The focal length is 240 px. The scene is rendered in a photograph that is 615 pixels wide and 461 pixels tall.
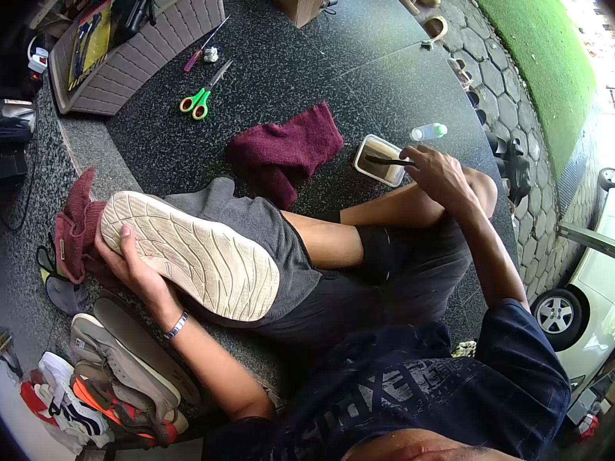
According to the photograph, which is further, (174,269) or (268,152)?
(268,152)

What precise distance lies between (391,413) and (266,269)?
0.227m

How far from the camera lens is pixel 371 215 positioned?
433 mm

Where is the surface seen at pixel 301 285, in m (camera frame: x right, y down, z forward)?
(-0.009, 0.087, 0.365)

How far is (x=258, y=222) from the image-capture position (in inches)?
13.35

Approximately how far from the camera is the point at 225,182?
1.153 feet

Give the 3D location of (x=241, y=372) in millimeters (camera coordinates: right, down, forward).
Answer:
(-112, 234, 333)

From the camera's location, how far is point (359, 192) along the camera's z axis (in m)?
0.505

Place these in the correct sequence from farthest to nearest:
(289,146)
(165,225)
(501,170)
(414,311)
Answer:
(501,170), (289,146), (414,311), (165,225)

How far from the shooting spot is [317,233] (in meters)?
0.390

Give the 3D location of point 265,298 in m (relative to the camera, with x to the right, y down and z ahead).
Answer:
(-0.058, 0.093, 0.315)

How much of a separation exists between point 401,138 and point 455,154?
0.231m

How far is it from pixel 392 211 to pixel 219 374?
40.9 centimetres

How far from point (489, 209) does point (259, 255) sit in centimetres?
45.7

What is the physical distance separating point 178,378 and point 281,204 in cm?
41.6

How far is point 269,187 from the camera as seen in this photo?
1.481 feet

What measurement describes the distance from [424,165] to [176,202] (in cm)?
39.2

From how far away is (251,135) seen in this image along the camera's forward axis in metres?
0.415

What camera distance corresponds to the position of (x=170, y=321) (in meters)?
0.264

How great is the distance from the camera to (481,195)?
385mm

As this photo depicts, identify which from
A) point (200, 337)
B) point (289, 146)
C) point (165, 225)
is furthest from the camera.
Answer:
point (289, 146)

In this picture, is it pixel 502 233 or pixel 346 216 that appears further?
pixel 502 233

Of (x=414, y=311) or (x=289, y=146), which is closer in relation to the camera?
(x=414, y=311)
